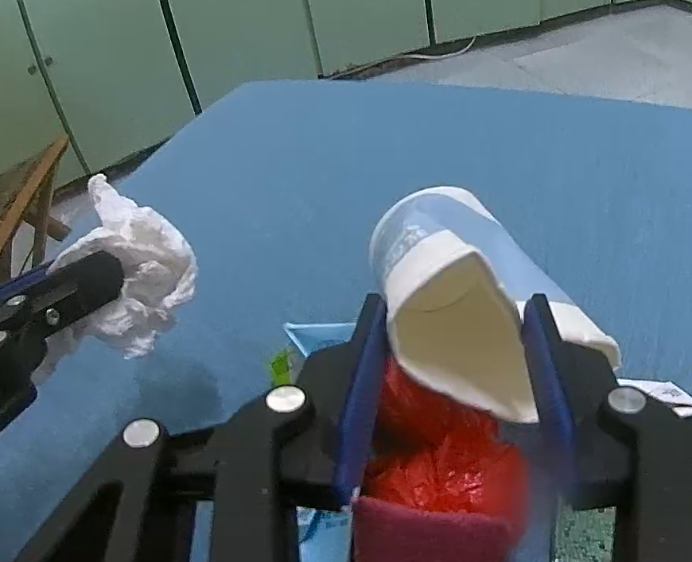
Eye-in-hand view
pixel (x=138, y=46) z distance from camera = 49 inches
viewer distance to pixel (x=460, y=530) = 5 inches
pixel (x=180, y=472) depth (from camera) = 3 inches
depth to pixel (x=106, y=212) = 7 inches
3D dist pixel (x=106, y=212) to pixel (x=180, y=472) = 5 inches
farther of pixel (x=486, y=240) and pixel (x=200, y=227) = pixel (x=200, y=227)
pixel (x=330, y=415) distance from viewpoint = 3 inches
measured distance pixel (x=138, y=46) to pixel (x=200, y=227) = 49 inches
